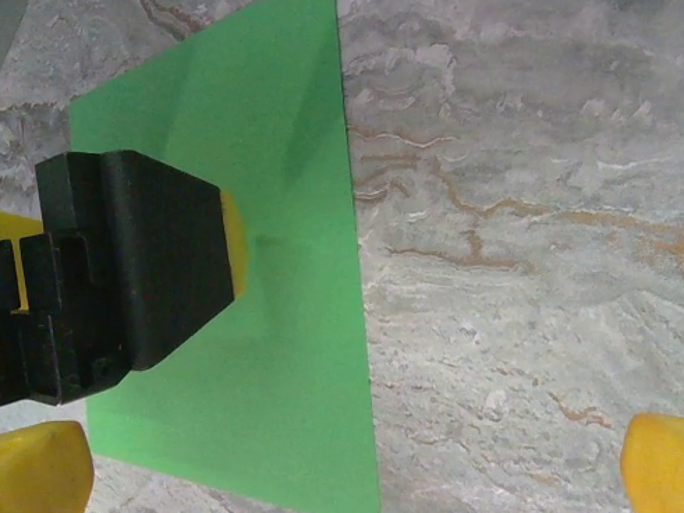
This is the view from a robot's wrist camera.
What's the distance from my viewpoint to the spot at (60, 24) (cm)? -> 31.5 cm
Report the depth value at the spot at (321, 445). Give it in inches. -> 7.8 in
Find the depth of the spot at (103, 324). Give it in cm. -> 14.7 cm
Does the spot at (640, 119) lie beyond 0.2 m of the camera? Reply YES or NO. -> NO
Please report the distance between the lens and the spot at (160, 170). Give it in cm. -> 15.3 cm
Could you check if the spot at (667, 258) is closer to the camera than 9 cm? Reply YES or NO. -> NO
